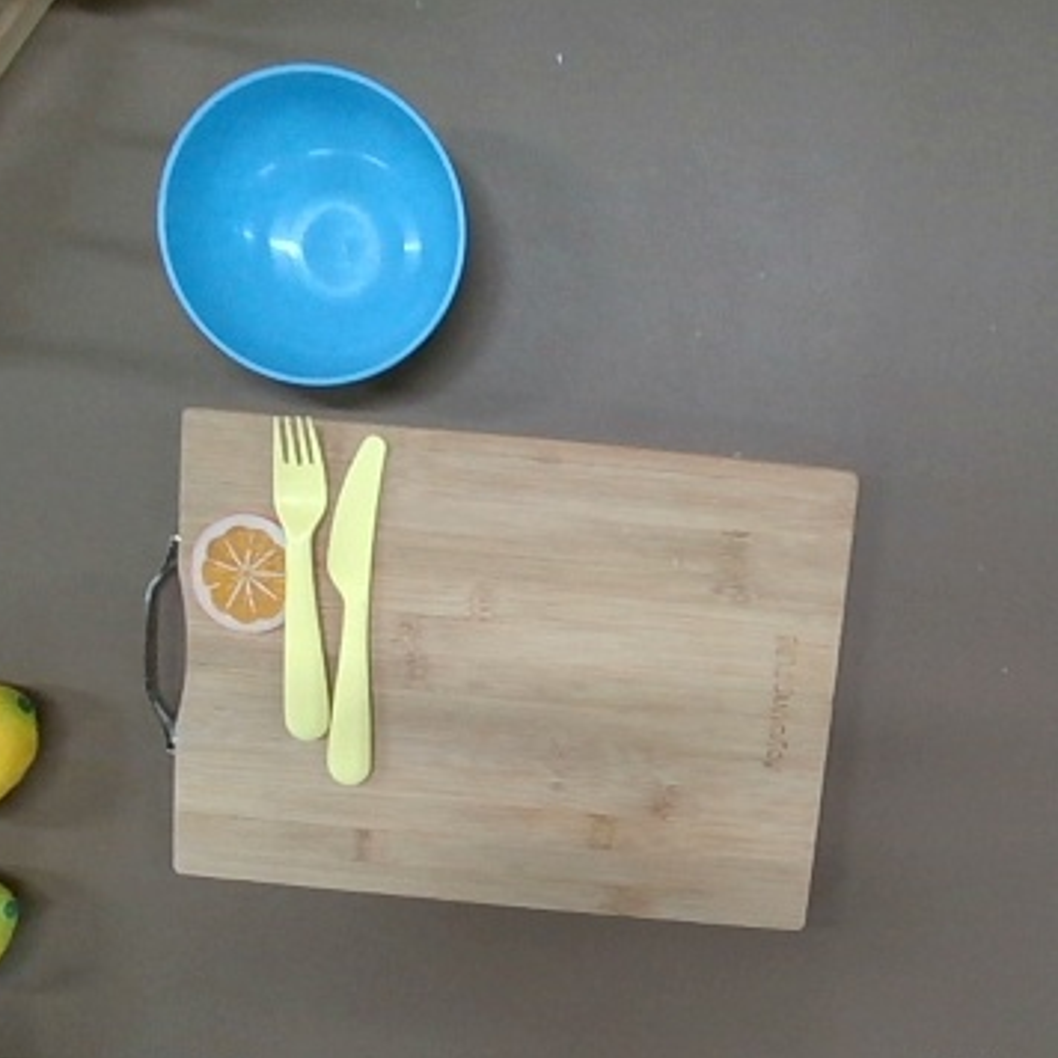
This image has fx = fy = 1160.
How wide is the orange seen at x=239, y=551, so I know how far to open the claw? 4.6 cm.
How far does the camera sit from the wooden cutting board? 57.2 cm.
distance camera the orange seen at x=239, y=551 56.3 cm.
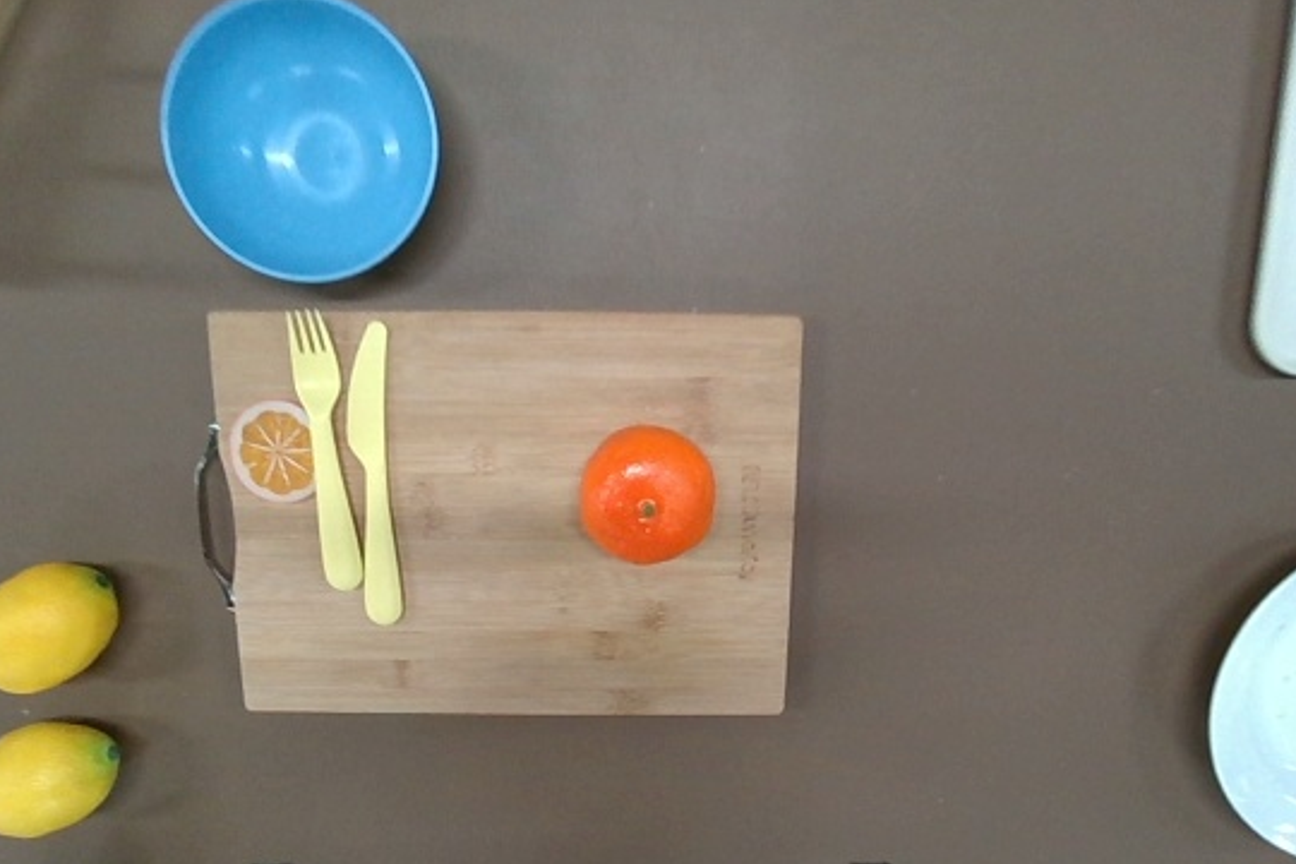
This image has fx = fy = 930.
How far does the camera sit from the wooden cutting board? 55.4 cm.
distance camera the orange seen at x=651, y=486 47.8 cm.
